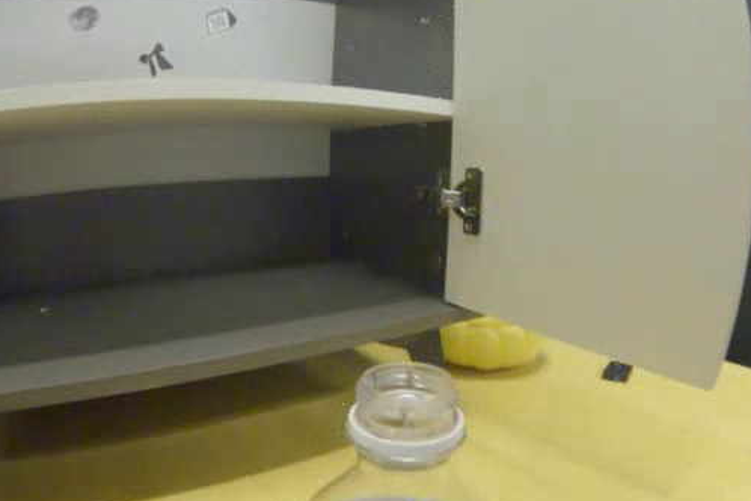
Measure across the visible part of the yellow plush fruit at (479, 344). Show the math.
Real span ≈ 12.2 cm
Edges: (442, 344), (539, 344)
Span in the image = 539 − 442 = 97 px
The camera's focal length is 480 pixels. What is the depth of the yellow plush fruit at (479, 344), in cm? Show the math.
Distance from the camera = focal length × real span ÷ span in the image = 480 × 12.2 ÷ 97 = 60.4 cm
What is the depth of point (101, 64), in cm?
44.0
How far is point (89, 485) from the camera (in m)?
0.372
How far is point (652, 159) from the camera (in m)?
0.276
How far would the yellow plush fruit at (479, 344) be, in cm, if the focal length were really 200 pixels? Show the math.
Distance from the camera = focal length × real span ÷ span in the image = 200 × 12.2 ÷ 97 = 25.2 cm
